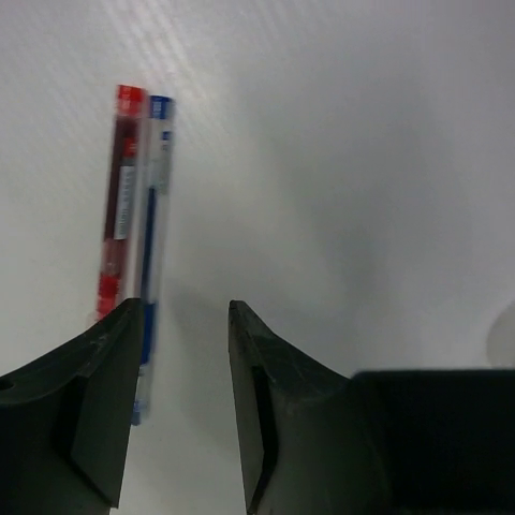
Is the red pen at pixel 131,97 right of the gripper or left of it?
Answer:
left
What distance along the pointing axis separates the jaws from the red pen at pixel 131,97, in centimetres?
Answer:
6.2 centimetres
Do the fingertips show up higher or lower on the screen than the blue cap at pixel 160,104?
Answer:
lower
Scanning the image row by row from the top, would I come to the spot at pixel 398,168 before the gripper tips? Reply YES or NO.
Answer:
YES
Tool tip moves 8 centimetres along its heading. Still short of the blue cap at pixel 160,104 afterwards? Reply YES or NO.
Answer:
NO
